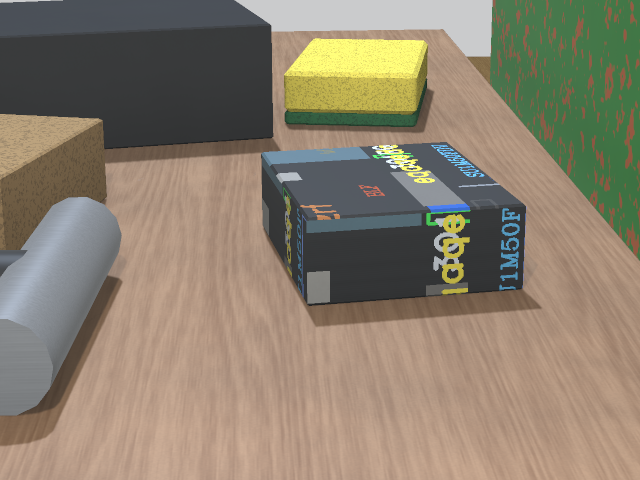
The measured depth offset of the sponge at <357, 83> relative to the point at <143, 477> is 334 millimetres.
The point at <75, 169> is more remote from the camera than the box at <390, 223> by 87 millimetres.
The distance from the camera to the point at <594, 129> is 665 millimetres.
